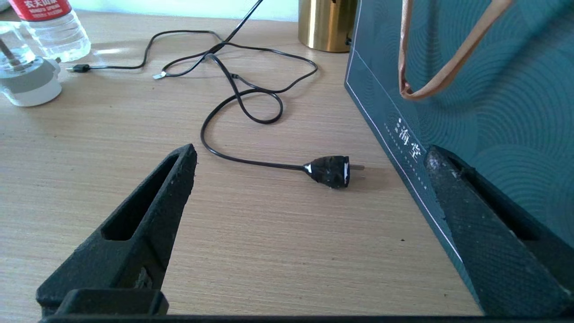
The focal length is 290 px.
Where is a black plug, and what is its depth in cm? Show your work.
Location: (328, 169)
Endpoints: (333, 156), (333, 188)
Apparent span = 188 - 156 = 32 px
Physical span: about 3.1 cm
Distance = focal length * physical span / apparent span = 290 * 3.1 / 32 = 28.1 cm
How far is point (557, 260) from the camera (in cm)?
6.5
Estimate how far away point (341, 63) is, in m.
0.456
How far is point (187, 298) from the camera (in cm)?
21.6
